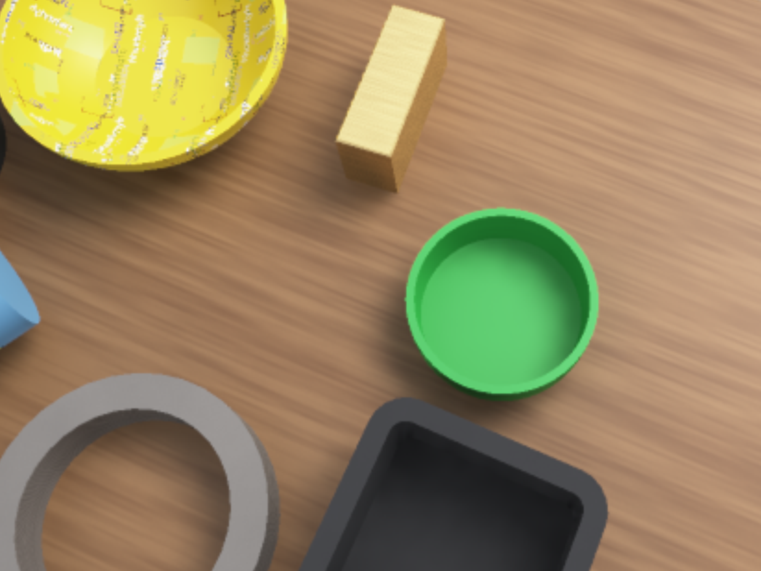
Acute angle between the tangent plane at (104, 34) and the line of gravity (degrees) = 54°
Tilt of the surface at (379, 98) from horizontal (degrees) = 0°
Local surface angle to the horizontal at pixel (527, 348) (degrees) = 0°
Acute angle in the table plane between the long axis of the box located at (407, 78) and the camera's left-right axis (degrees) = 70°
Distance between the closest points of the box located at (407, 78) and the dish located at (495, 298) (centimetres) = 3.2 centimetres
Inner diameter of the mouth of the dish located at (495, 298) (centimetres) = 6.8 centimetres
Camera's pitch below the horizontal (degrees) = 71°
